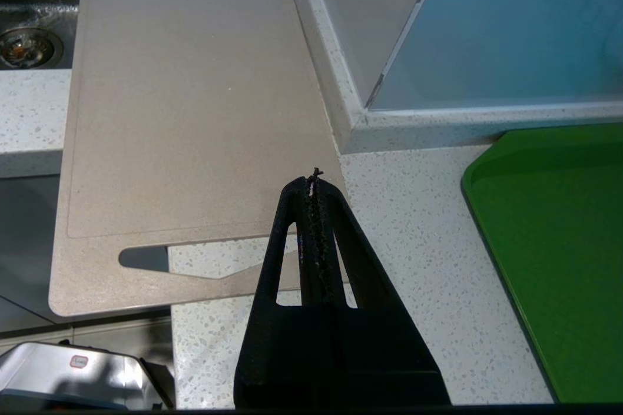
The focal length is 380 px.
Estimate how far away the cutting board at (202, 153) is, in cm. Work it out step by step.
Physical size ≈ 24.4 cm
Endpoints: (63, 153), (335, 153)
Apparent size = 335 - 63 = 272 px
Depth = focal length × physical size / apparent size = 380 × 24.4 / 272 = 34.1 cm
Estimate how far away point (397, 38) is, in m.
0.277
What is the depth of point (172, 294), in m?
0.284
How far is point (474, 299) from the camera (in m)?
0.324
